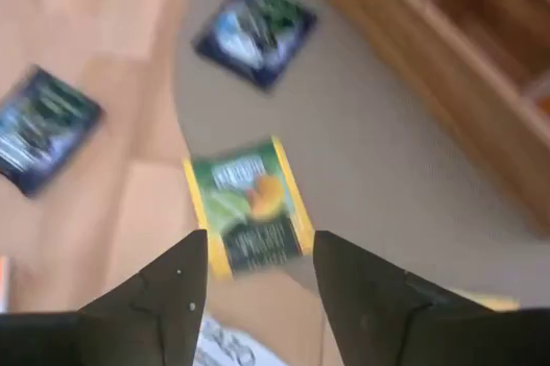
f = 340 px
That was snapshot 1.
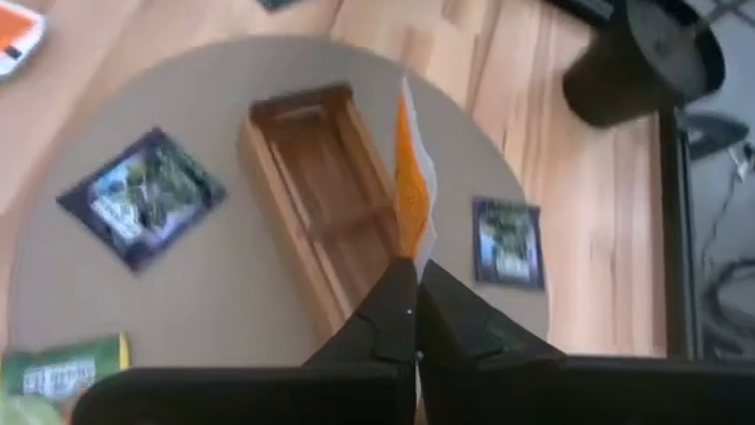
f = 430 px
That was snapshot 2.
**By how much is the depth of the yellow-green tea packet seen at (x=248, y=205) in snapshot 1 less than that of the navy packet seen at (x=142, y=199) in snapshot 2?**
6.5 cm

